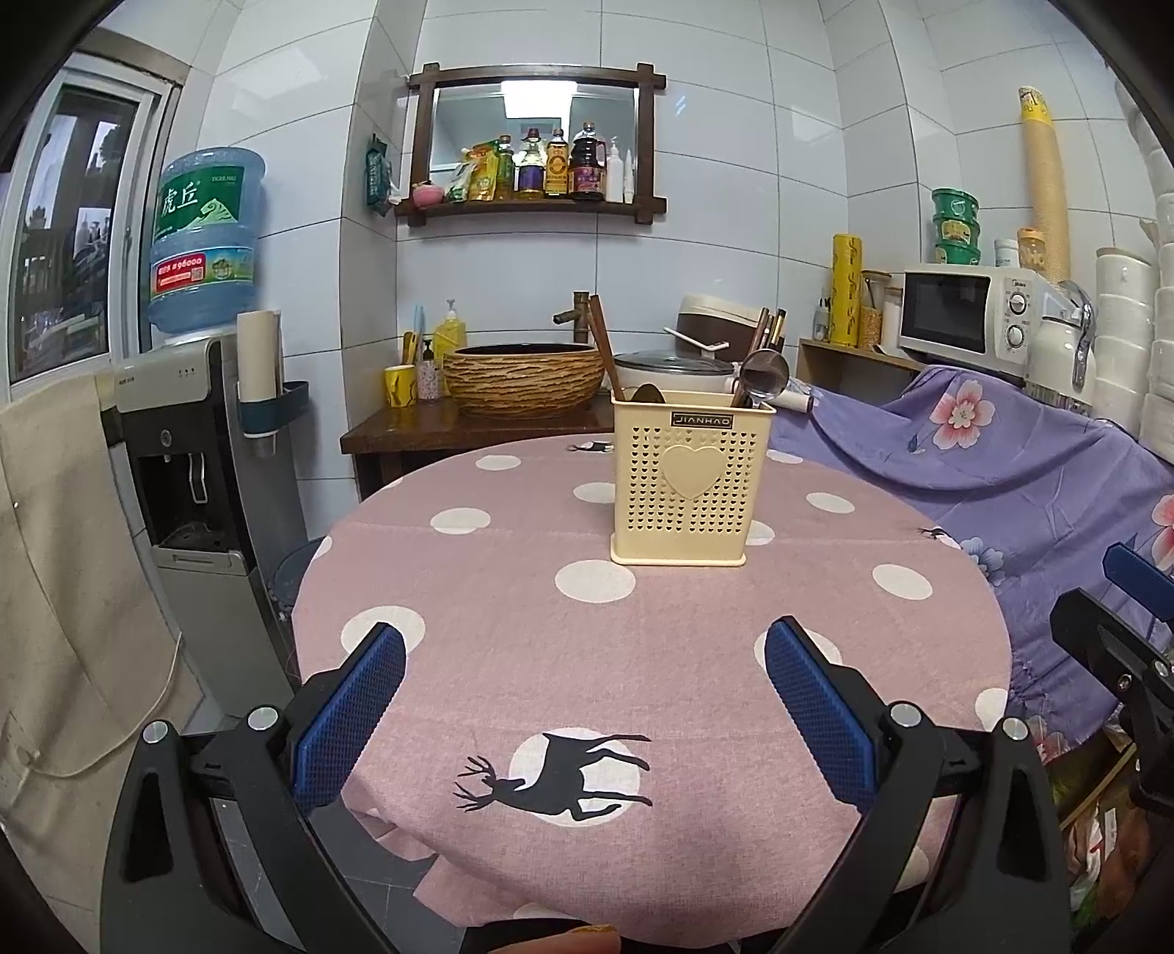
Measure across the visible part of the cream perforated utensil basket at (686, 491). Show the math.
Real span ≈ 13.0 cm
Edges: (616, 477), (759, 479)
Span in the image = √((759 − 616)² + (479 − 477)²) = 143 px
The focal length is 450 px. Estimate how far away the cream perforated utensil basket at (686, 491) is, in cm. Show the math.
Distance = focal length × real span / span in the image = 450 × 13.0 / 143 = 40.9 cm
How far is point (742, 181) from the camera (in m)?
1.12
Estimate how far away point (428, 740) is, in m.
0.23
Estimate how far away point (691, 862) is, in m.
0.16
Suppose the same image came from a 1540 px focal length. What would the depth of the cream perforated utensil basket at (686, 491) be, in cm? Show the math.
Distance = focal length × real span / span in the image = 1540 × 13.0 / 143 = 140.0 cm
